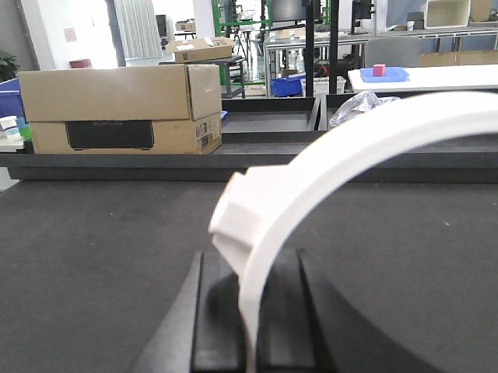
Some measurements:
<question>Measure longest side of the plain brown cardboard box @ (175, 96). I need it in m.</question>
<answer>approximately 0.513 meters</answer>
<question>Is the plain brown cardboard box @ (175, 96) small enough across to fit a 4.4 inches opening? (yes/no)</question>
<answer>no</answer>
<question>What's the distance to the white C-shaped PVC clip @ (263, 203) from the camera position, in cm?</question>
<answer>approximately 8.6 centimeters</answer>
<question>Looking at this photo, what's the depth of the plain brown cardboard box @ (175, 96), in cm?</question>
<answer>approximately 93.0 centimeters</answer>
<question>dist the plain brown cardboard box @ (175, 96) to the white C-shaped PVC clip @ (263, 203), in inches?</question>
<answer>approximately 34.8 inches</answer>
